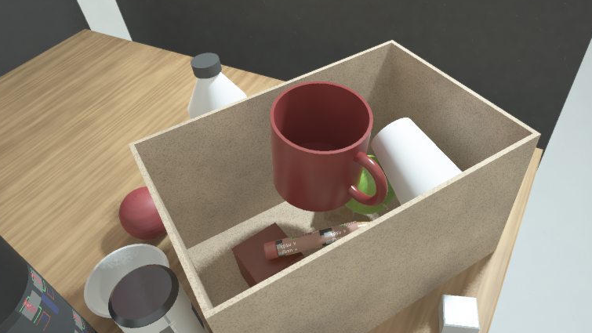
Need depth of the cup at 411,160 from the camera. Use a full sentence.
The cup at 411,160 has a depth from the camera of 40.2 centimetres.
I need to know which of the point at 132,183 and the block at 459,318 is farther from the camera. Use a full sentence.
Between the point at 132,183 and the block at 459,318, the greater distance from the camera belongs to the point at 132,183.
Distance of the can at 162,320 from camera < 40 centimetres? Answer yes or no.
yes
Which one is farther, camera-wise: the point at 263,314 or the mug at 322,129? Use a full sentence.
Of the point at 263,314 and the mug at 322,129, the one with the larger depth is the mug at 322,129.
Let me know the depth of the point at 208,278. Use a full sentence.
The point at 208,278 appears at a camera distance of 48.5 centimetres.
